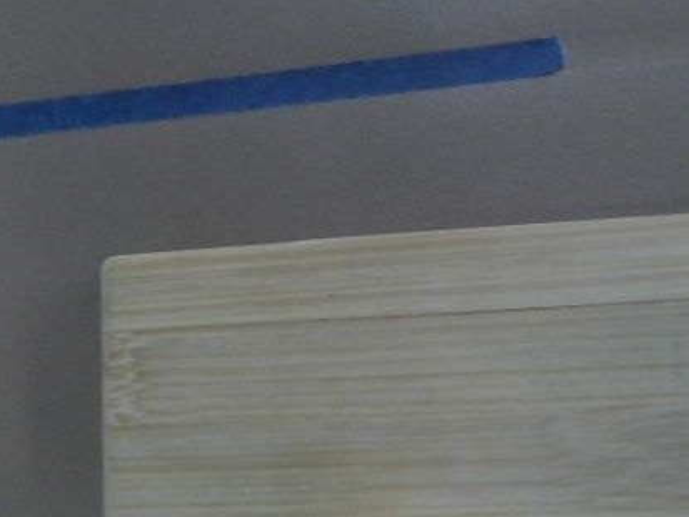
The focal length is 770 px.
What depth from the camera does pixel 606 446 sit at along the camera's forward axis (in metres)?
0.171

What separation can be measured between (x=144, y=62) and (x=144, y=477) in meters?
0.112

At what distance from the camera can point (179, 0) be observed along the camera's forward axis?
21.6 cm

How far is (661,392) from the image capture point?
17.1 centimetres

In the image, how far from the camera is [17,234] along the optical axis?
0.212m

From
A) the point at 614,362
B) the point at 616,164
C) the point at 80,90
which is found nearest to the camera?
the point at 614,362

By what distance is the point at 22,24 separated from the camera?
0.220m

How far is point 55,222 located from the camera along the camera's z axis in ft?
0.693

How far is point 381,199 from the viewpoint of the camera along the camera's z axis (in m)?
0.201

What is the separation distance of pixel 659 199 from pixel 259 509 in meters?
0.123

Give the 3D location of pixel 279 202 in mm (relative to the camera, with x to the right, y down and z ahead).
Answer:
(-17, -15, 204)

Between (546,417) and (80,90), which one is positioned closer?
(546,417)

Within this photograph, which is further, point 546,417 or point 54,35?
point 54,35

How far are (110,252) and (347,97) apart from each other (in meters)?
0.076

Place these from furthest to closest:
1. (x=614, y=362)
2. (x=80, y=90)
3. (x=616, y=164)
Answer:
(x=80, y=90), (x=616, y=164), (x=614, y=362)

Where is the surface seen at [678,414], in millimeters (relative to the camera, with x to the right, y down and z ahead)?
(73, 34, 170)

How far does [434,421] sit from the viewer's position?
6.92 inches

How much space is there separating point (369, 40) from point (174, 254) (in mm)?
77

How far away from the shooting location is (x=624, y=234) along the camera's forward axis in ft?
0.581

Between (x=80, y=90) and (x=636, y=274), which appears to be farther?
(x=80, y=90)

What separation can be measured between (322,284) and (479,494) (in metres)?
0.060

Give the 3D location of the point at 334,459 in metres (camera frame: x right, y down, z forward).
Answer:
(-0.002, 0.047, 0.177)
